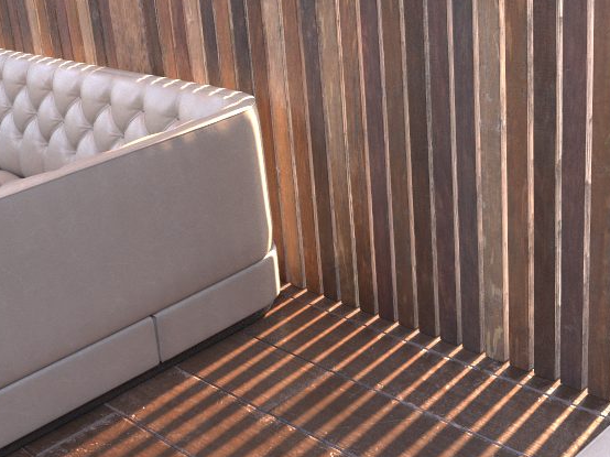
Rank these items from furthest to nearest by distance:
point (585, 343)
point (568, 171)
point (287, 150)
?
point (287, 150) > point (585, 343) > point (568, 171)

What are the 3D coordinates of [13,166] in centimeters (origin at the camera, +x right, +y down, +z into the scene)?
(-148, -31, 486)

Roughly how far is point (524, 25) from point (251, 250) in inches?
53.3

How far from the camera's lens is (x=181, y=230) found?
3437mm

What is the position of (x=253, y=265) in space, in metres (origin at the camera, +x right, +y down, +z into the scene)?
(-0.20, 0.14, 3.76)

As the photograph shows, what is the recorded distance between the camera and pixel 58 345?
3160 mm

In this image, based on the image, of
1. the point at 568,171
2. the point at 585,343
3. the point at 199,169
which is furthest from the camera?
the point at 199,169

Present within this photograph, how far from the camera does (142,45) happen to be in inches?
169

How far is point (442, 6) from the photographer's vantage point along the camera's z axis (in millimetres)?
3113

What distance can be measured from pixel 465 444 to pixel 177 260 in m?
1.15

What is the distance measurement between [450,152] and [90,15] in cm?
207

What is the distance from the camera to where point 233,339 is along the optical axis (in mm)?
3741

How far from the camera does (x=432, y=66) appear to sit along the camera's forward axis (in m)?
3.22

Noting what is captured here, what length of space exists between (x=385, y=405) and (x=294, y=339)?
0.56m

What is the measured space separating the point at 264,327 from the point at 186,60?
1.20 meters

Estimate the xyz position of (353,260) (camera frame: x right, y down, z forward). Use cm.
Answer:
(19, 12, 382)

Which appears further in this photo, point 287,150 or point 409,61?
point 287,150

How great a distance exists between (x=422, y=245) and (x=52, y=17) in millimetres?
2361

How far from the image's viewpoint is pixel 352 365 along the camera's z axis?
351 cm

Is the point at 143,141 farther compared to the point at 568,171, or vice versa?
the point at 143,141

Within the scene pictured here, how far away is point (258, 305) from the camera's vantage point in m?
3.82

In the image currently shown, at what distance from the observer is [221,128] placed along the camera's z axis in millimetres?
3487

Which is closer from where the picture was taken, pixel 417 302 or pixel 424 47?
pixel 424 47
